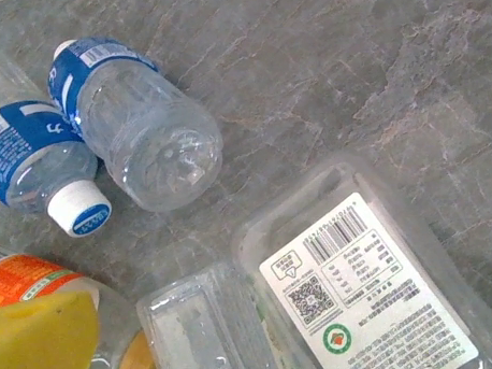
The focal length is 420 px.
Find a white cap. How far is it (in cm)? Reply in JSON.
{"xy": [78, 207], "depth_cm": 25.2}
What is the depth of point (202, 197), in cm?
27.7
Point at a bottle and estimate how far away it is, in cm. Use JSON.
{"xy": [157, 142], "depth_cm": 21.4}
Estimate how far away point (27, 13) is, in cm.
35.9
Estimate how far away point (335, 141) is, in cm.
26.0
